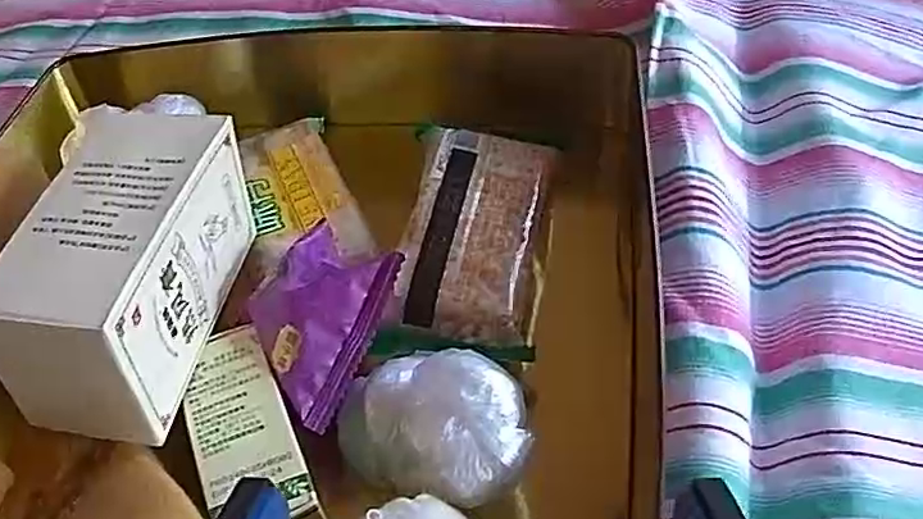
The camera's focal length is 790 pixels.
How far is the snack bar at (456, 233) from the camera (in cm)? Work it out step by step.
Physical size ≈ 4.5 cm
Edge pixels: (408, 223), (536, 250)
Size in pixels = √((536 − 408)² + (250 − 223)²) = 131 px
Depth = focal length × physical size ÷ size in pixels = 790 × 4.5 ÷ 131 = 27.1 cm
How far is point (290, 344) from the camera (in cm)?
23.1
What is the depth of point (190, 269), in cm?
22.3
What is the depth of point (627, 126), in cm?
31.7
